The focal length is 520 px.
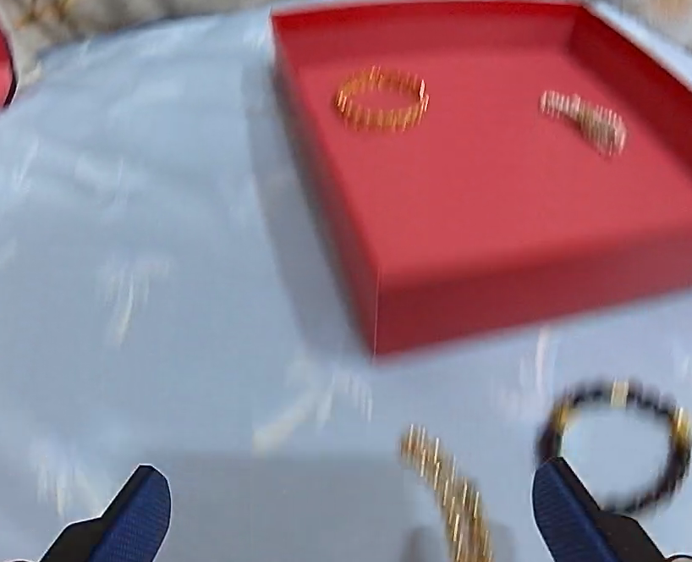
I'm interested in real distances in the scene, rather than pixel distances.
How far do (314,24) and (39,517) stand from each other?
320 mm

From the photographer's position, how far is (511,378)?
7.52 inches

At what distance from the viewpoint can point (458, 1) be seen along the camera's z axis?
32.9cm

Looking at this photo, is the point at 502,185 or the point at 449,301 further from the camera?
the point at 502,185

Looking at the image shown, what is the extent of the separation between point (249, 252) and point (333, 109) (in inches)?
4.73

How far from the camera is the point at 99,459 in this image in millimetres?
158

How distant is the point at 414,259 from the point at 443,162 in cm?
7.6

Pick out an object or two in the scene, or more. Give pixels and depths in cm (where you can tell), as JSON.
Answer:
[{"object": "silver bracelet", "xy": [586, 120]}, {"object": "gold bangle", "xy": [379, 101]}, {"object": "gold chain bracelet", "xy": [453, 522]}, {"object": "cloth", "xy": [9, 323], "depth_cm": 20.0}, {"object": "red tray", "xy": [584, 289], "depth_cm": 19.1}, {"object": "black bead bracelet", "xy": [616, 446]}]

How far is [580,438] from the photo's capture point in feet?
0.56

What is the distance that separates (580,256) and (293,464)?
123 mm

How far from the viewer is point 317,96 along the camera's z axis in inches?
12.41

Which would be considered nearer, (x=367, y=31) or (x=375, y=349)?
(x=375, y=349)

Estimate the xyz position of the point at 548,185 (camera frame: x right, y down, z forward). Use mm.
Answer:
(111, -54, 269)

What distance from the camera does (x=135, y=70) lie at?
1.139 feet

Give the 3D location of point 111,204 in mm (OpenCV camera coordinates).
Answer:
(-125, -43, 257)

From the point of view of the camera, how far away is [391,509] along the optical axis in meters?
0.15

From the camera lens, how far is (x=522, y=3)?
0.34 m

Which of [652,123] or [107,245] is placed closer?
[107,245]
